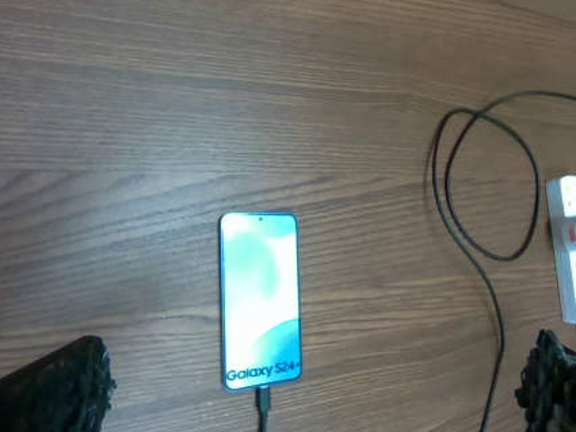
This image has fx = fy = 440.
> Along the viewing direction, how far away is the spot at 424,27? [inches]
roughly 21.1 in
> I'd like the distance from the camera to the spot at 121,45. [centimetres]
roughly 39.3 cm
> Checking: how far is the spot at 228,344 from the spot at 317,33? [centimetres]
roughly 33.3 cm
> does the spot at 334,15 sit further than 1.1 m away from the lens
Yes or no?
no
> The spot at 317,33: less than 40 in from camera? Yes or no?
yes
